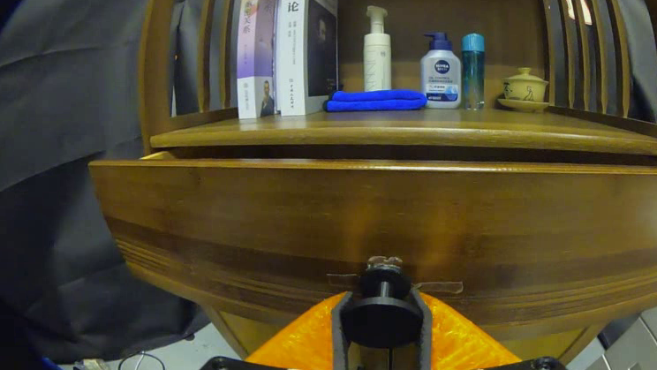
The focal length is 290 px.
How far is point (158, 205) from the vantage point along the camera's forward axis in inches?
7.47

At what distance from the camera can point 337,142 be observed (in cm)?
21.3

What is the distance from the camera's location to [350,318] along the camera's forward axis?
111mm

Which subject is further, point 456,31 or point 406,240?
point 456,31

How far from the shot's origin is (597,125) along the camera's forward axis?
0.703 ft

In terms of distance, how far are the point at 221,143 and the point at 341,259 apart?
0.556 feet

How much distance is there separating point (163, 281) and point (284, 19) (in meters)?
0.370

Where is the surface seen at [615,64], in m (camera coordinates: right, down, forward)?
(0.344, -0.181, 0.192)

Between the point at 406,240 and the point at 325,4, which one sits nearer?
the point at 406,240

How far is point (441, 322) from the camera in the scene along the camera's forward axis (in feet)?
0.323

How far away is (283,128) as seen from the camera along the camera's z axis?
0.768 ft

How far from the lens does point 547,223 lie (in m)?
0.117

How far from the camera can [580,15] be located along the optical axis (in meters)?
0.220

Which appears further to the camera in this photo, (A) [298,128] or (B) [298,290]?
(A) [298,128]

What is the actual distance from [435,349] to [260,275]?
125 mm

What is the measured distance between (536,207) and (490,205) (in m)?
0.026

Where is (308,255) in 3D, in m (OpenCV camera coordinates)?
(-0.012, 0.046, 0.161)

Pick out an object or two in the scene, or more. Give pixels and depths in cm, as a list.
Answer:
- countertop (418, 133): 19.0 cm
- slim teal bottle (472, 69): 36.5 cm
- drawer knob (381, 319): 10.8 cm
- folded blue cloth (375, 100): 37.3 cm
- white pump bottle (377, 52): 39.9 cm
- small lidded cup (524, 88): 34.2 cm
